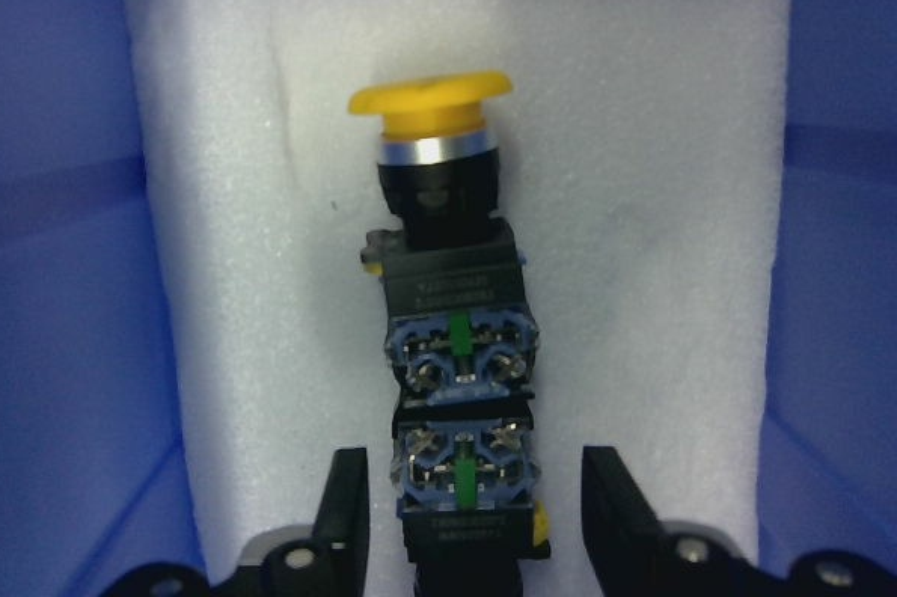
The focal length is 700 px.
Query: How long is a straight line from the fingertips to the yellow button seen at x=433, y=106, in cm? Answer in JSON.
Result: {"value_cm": 8.7}
